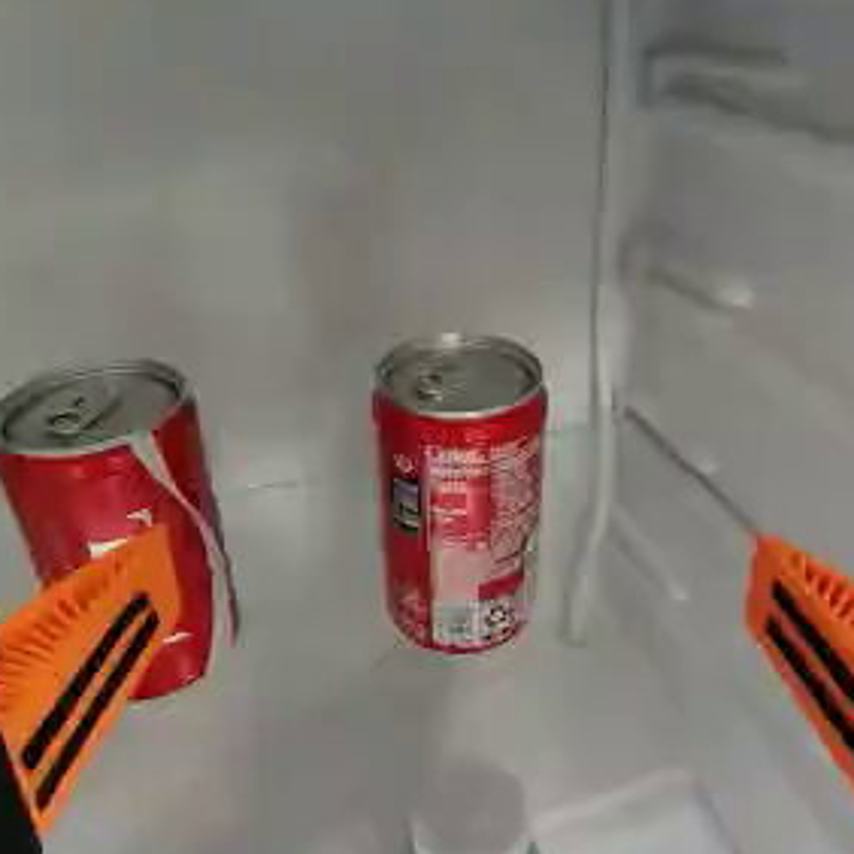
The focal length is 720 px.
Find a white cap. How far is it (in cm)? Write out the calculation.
Location: (473, 819)
Edges: (410, 829), (528, 829)
Apparent size = 528 - 410 = 118 px
Actual size ≈ 4.0 cm
Distance = focal length × actual size / apparent size = 720 × 4.0 / 118 = 24.4 cm
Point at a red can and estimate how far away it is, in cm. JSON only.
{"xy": [95, 449], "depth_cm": 20.1}
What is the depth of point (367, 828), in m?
0.376
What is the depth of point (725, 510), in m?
0.335
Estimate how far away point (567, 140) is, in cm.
34.9
